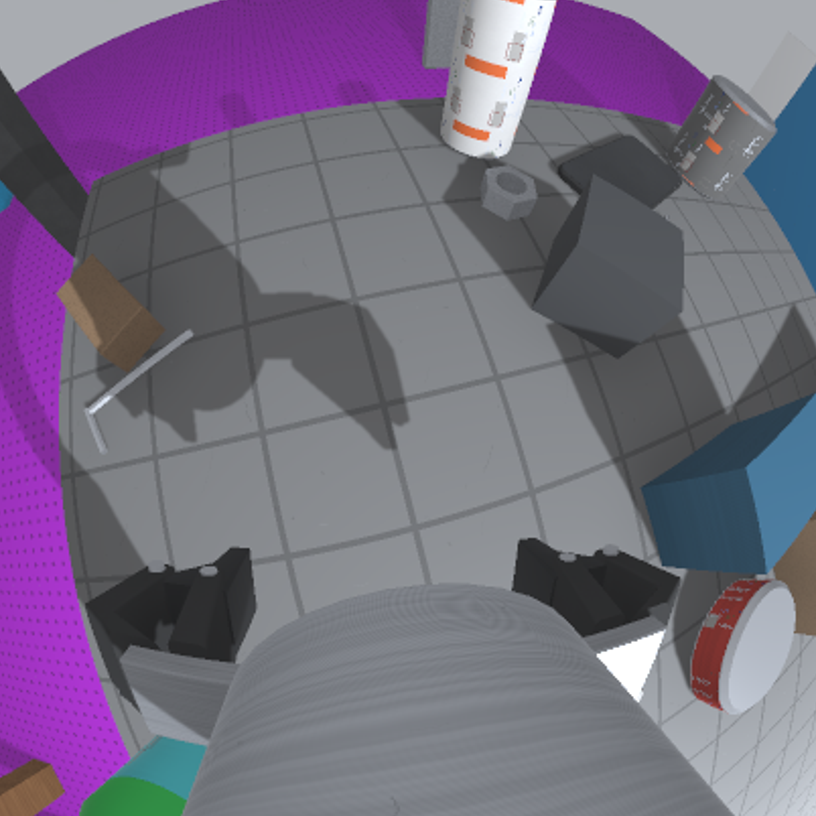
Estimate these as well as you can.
Does reaching the box at pixel [108, 315] mean moving the hand left or right?
(a) right
(b) left
Answer: b
Are my fingertips within 60 cm of the can at pixel [494, 59]?
(a) No
(b) Yes
Answer: b
Shift the hand to face the block at pixel [743, 494]: how much over and up or down?
(a) 14.3 cm right, 1.8 cm up
(b) 14.3 cm left, 1.8 cm up
Answer: a
